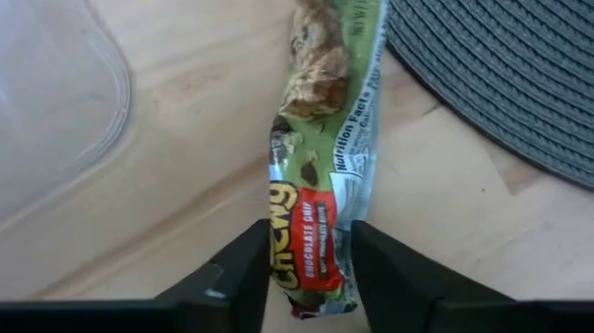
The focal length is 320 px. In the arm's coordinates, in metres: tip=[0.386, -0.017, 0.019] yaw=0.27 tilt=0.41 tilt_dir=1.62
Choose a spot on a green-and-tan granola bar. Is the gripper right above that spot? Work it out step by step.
Green-and-tan granola bar: pixel (324, 166)
Where the gripper would land: (311, 233)
Error right in the image ≈ 0.002 m
Error up in the image ≈ 0.021 m
Image right, in the arm's axes = (cos(yaw), sin(yaw)) = (cos(0.27), sin(0.27)) = (0.964, 0.267)
Image up, in the arm's axes = (-sin(yaw), cos(yaw)) = (-0.267, 0.964)
Move = error right × image right + error up × image up = 0.002 × (0.964, 0.267) + 0.021 × (-0.267, 0.964) = (-0.004, 0.021) m
Goal = tip + move = (0.386, -0.017) + (-0.004, 0.021) = (0.382, 0.004) m
Length of the move = √((-0.004)² + 0.021²) = 0.021 m
Lined up (within 0.02 m)? 0.021 ≥ 0.02, so no
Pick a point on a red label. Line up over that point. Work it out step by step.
Red label: pixel (311, 263)
Where the gripper would land: (311, 233)
Error right in the image ≈ -0.003 m
Error up in the image ≈ -0.007 m
Image right, in the arm's axes = (cos(yaw), sin(yaw)) = (cos(0.27), sin(0.27)) = (0.964, 0.267)
Image up, in the arm's axes = (-sin(yaw), cos(yaw)) = (-0.267, 0.964)
Move = error right × image right + error up × image up = -0.003 × (0.964, 0.267) + (-0.007) × (-0.267, 0.964) = (-0.001, -0.008) m
Goal = tip + move = (0.386, -0.017) + (-0.001, -0.008) = (0.385, -0.025) m
Length of the move = √((-0.001)² + (-0.008)²) = 0.008 m
Lined up before the move (within 0.02 m)? 0.008 < 0.02, so yes
